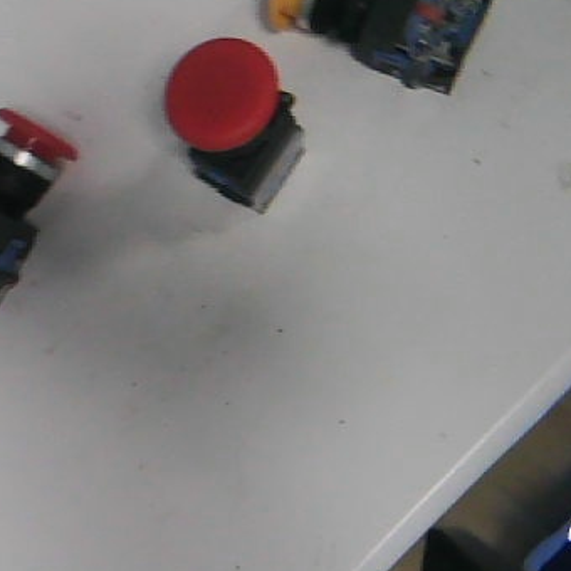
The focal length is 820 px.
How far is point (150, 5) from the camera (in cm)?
34.8
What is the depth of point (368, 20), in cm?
30.0
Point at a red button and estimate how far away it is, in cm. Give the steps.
Location: (224, 83)
Edge pixels: (221, 39), (221, 150)
Span in the image = 150 - 39 = 111 px
Physical span ≈ 3.5 cm
Distance = focal length * physical span / span in the image = 820 * 3.5 / 111 = 25.9 cm
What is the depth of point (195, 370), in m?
0.326
